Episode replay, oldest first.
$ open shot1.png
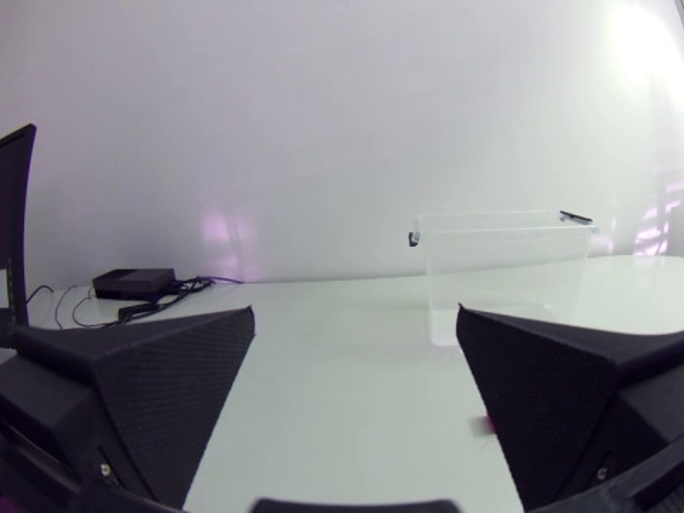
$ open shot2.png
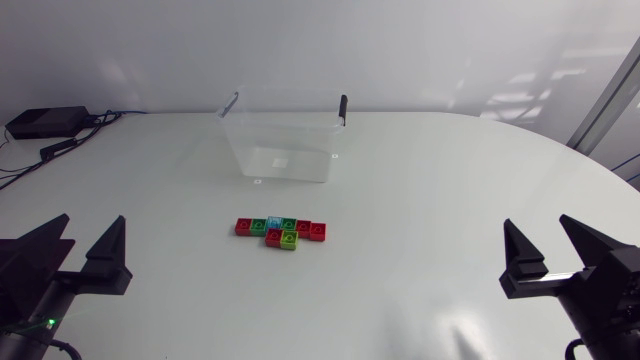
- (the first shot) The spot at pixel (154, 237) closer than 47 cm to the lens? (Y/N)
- N.
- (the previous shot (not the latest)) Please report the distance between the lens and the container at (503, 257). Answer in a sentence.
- The image puts the container at (503, 257) at a depth of 39.2 cm.
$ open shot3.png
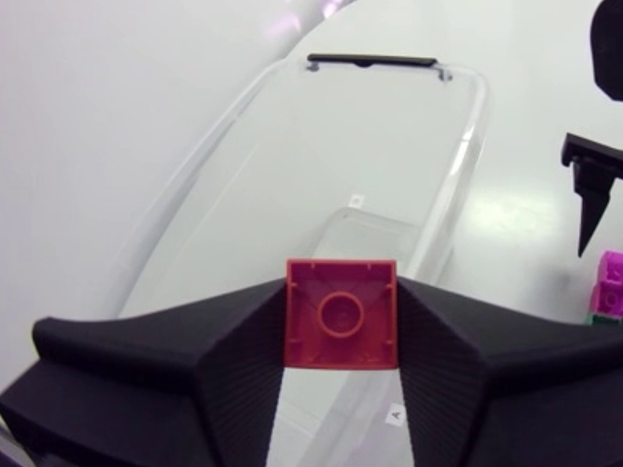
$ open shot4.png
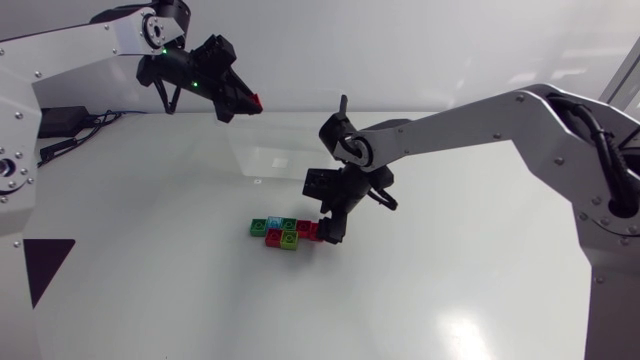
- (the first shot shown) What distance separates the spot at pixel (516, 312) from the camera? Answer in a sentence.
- The distance from the camera to the spot at pixel (516, 312) is 42.0 cm.
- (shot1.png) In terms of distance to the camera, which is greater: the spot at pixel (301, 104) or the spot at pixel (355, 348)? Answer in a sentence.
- Looking at the spot at pixel (301, 104) and the spot at pixel (355, 348), the one further back is the spot at pixel (301, 104).
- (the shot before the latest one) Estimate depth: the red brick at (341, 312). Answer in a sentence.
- Looking through the camera, the red brick at (341, 312) is about 10.2 cm away.
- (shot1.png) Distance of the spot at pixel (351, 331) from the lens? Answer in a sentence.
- The depth of the spot at pixel (351, 331) is 53.8 cm.
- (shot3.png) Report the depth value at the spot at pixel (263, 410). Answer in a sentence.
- The camera is separated from the spot at pixel (263, 410) by 8.0 cm.
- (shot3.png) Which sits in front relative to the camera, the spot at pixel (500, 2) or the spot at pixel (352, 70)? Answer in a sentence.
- From the camera's viewpoint, the closer of the spot at pixel (500, 2) and the spot at pixel (352, 70) is the spot at pixel (352, 70).
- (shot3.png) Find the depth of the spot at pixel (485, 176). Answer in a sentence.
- The range from the camera to the spot at pixel (485, 176) is 35.1 cm.
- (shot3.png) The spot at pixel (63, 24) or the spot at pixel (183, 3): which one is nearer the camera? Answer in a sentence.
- The spot at pixel (63, 24) and the spot at pixel (183, 3) differ in depth, and the closer of them is the spot at pixel (63, 24).
